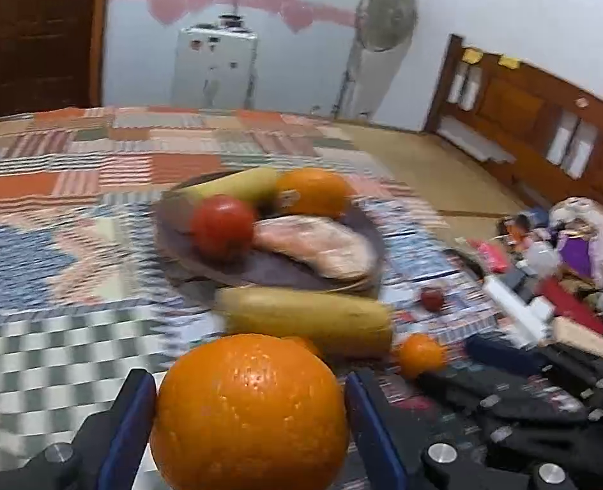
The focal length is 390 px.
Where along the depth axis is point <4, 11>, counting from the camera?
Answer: 167.1 cm
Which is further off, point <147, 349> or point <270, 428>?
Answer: point <147, 349>
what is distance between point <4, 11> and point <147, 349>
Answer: 283.6 cm
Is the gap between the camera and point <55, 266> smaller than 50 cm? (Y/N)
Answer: Y
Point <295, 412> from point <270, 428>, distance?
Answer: 0.8 cm
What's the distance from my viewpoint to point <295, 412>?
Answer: 9.9 cm
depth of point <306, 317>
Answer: 21.8 cm
